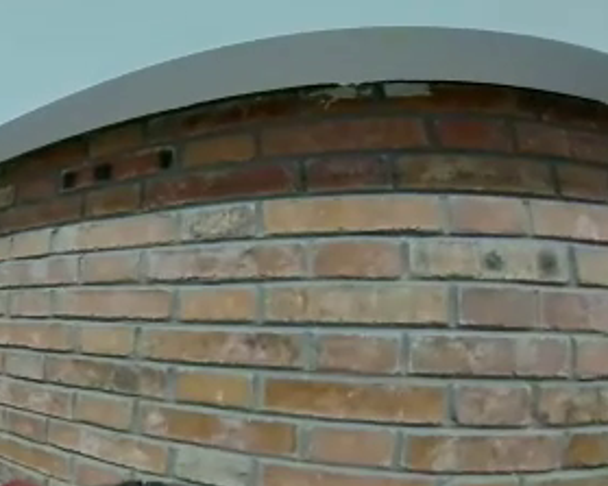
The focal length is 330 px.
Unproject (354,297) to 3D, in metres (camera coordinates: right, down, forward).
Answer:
(0.062, 0.065, 0.426)

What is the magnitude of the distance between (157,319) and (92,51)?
0.384 meters

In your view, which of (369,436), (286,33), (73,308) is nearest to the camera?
(286,33)

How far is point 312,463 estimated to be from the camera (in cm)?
37.5

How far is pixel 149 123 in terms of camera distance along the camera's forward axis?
1.621 feet

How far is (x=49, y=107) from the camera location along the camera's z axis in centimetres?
36.0

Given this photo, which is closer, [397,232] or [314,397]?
[314,397]

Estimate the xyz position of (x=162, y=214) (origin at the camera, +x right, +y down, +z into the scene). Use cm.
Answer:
(-20.0, -4.7, 45.7)

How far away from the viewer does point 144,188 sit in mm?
468

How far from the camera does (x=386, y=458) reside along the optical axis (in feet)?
1.237

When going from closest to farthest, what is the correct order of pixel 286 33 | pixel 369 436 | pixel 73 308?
pixel 286 33
pixel 369 436
pixel 73 308

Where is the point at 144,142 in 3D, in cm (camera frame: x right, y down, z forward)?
(-23.8, -17.1, 48.6)

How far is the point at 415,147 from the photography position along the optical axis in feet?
1.544

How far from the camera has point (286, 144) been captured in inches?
18.75

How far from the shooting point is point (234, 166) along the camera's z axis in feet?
1.545

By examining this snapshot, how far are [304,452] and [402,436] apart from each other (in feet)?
0.398

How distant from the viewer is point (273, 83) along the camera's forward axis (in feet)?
1.423

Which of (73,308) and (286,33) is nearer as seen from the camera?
(286,33)

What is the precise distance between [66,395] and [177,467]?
0.221 meters

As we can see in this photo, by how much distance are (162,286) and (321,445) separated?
0.301m

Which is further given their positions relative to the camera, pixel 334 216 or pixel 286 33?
pixel 334 216

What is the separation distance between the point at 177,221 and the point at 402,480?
0.454 metres

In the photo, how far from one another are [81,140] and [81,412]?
48.2 cm
